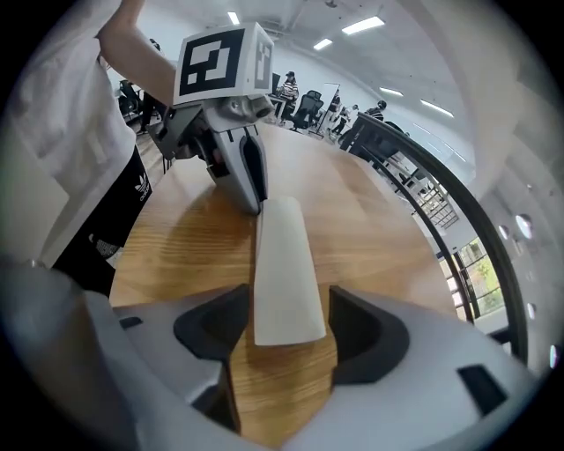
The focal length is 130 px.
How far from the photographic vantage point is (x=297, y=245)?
0.150 meters

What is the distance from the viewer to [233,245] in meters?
0.144

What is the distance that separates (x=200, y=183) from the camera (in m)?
0.182

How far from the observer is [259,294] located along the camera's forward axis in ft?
0.379

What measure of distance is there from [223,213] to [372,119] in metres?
1.182

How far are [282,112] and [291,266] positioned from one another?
3.763 meters

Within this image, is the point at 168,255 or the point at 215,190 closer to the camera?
the point at 168,255

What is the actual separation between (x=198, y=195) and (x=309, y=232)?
171 millimetres

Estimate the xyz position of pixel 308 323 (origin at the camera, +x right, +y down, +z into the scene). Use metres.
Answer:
(0.021, 0.095, 0.104)

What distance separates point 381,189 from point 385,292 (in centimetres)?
43.8

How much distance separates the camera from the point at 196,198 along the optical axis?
0.163 metres

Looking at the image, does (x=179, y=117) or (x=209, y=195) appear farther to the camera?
(x=209, y=195)

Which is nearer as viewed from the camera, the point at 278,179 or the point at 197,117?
the point at 197,117

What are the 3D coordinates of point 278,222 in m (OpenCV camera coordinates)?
(-0.010, 0.001, 0.162)

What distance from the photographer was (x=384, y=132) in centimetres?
66.0

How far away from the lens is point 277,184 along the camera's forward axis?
0.244 m

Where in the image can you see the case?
[284,263]

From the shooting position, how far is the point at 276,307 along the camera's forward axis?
11.0cm
